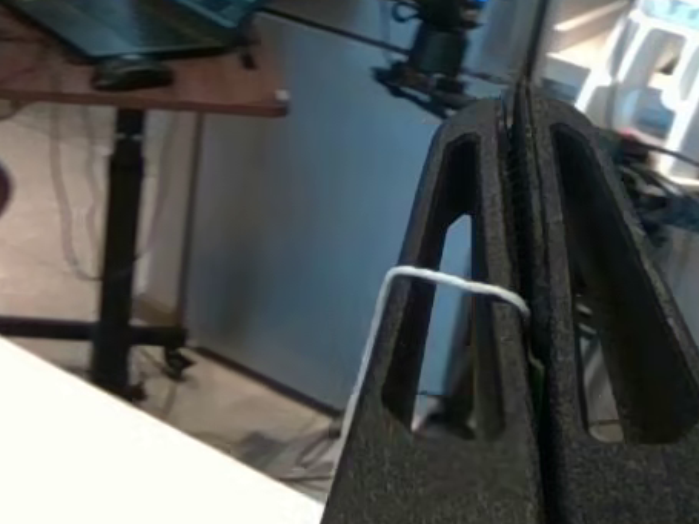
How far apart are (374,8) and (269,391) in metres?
0.807

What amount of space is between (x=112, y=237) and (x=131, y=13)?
353 millimetres

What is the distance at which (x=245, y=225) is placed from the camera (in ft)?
6.151

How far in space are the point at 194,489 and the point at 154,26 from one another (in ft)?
3.204

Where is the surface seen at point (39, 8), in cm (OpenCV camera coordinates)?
(-44.0, -36.5, 142.2)

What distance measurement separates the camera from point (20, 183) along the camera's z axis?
8.744ft

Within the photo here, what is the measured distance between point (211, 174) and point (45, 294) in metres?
0.586

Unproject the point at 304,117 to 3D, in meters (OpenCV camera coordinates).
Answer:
(-0.073, -0.256, 1.725)

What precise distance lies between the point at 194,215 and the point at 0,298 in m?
0.540

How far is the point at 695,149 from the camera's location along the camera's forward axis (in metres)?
1.169

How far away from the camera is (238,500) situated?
57.4cm

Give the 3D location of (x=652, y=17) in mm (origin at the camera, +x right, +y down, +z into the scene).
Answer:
(374, -301, 1166)

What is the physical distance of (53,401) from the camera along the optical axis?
630mm

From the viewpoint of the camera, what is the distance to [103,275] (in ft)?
5.339

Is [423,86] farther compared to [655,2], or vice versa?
[423,86]

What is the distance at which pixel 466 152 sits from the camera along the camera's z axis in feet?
0.365

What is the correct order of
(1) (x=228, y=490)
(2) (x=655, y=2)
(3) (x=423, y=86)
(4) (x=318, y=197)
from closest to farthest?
(1) (x=228, y=490)
(2) (x=655, y=2)
(3) (x=423, y=86)
(4) (x=318, y=197)

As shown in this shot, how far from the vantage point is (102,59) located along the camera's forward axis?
129.1cm

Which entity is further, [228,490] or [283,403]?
[283,403]

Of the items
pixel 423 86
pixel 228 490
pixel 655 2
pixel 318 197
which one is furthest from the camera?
pixel 318 197

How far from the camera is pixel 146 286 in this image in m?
2.079

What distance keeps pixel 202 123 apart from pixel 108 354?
44.8 centimetres
